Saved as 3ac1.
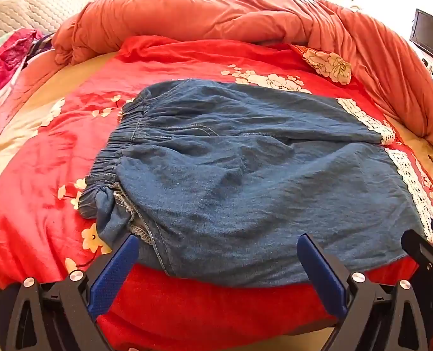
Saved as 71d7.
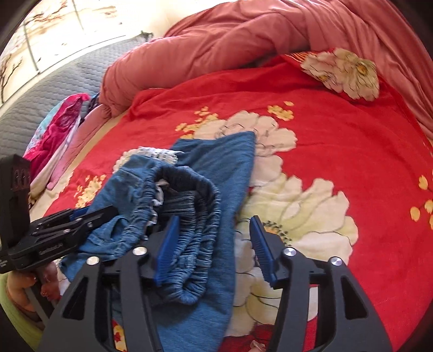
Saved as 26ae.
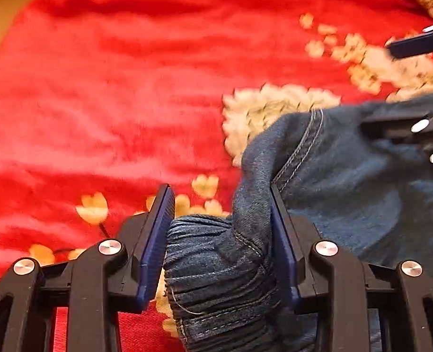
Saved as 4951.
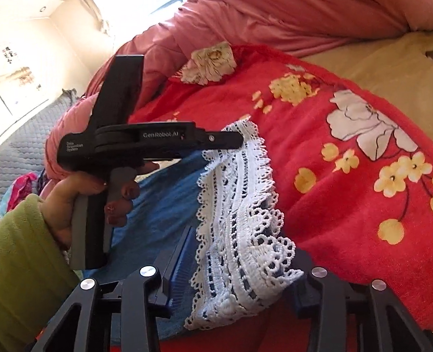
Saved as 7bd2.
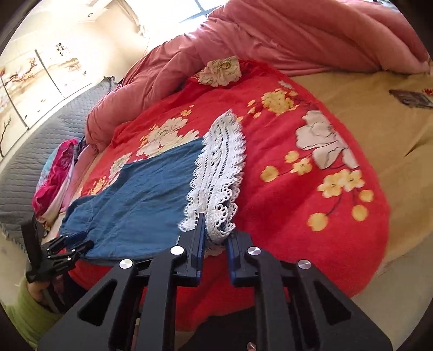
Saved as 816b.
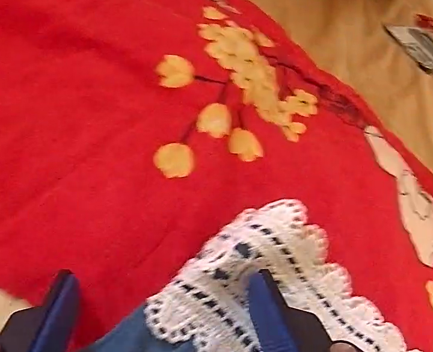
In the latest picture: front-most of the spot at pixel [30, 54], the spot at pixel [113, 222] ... The spot at pixel [113, 222].
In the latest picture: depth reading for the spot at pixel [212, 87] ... 18 cm.
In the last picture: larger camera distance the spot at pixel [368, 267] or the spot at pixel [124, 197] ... The spot at pixel [368, 267].
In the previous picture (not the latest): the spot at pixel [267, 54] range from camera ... 37 cm.
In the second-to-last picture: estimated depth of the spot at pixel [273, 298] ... 5 cm.
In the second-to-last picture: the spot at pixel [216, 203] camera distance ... 12 cm.
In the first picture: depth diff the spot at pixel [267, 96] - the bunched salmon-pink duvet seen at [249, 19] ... -13 cm.
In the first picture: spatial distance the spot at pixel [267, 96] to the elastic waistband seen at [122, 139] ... 26 cm.
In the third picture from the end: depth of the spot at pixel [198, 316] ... 9 cm.
